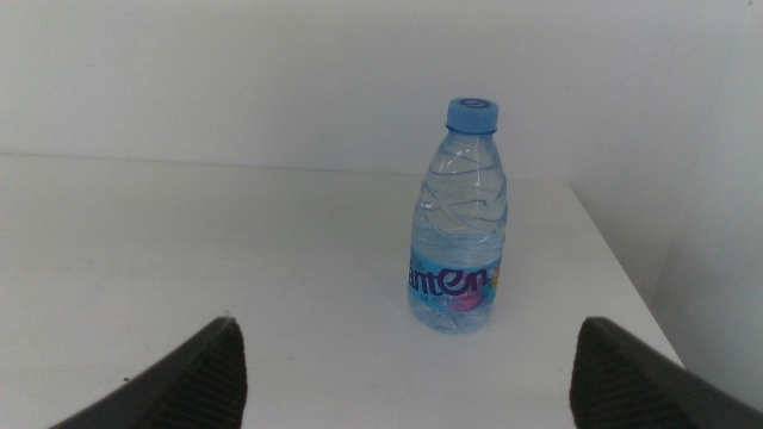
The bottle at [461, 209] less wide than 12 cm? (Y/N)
Y.
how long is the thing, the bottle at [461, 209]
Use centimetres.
17
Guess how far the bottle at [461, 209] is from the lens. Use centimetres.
35
